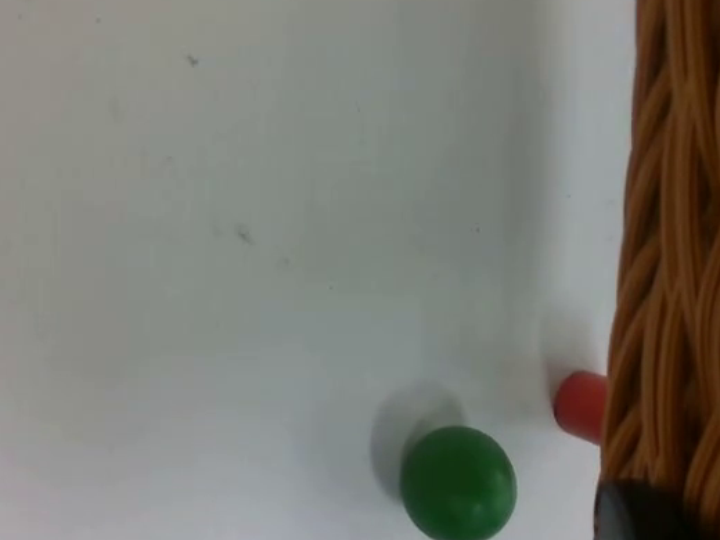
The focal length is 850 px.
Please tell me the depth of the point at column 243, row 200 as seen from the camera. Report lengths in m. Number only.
0.294
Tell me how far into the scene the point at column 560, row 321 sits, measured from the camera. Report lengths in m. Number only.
0.359
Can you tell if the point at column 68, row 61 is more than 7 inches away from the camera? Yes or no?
Yes.
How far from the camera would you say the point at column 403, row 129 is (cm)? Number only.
32.0
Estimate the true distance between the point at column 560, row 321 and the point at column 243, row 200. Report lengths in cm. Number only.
14.8
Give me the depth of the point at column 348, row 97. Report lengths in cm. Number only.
30.9
